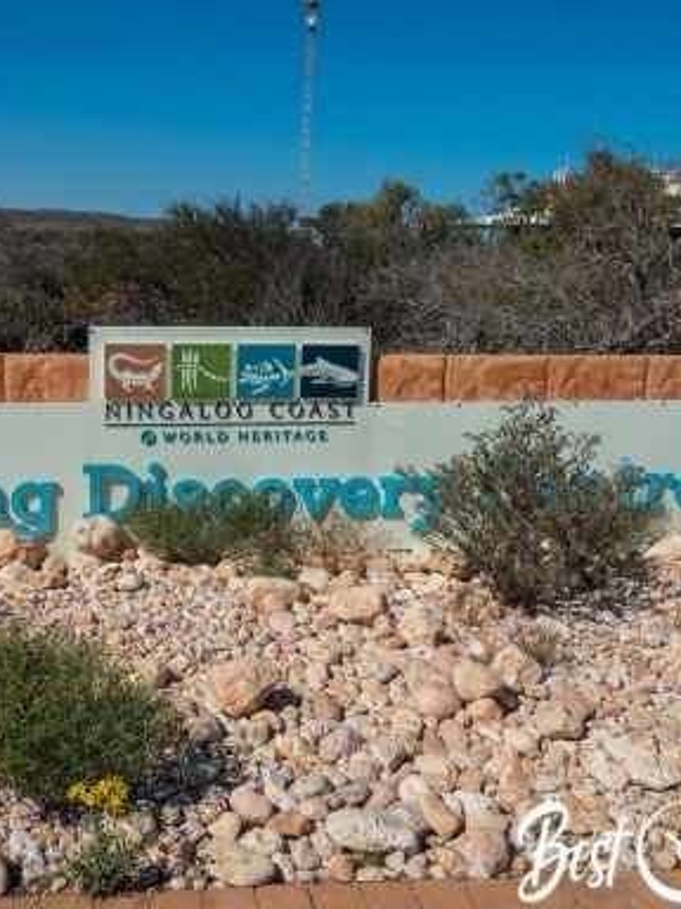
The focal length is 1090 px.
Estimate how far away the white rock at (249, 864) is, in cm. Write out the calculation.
Edge pixels: (213, 865), (277, 865)
Real size ≈ 19.7 cm
Size in pixels = 277 − 213 = 64 px
Distance from the camera = focal length × real size ÷ size in pixels = 1090 × 19.7 ÷ 64 = 335.5 cm
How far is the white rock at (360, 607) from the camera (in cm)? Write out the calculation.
Edge pixels: (327, 604), (386, 604)
Real size ≈ 28.2 cm
Size in pixels = 386 − 327 = 59 px
Distance from the camera = focal length × real size ÷ size in pixels = 1090 × 28.2 ÷ 59 = 521.0 cm
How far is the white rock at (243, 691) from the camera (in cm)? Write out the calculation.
Edge pixels: (204, 688), (273, 688)
Real size ≈ 26.6 cm
Size in pixels = 273 − 204 = 69 px
Distance from the camera = focal length × real size ÷ size in pixels = 1090 × 26.6 ÷ 69 = 420.2 cm
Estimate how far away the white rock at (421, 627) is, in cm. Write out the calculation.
Edge pixels: (397, 626), (445, 626)
Real size ≈ 22.1 cm
Size in pixels = 445 − 397 = 48 px
Distance from the camera = focal length × real size ÷ size in pixels = 1090 × 22.1 ÷ 48 = 501.9 cm
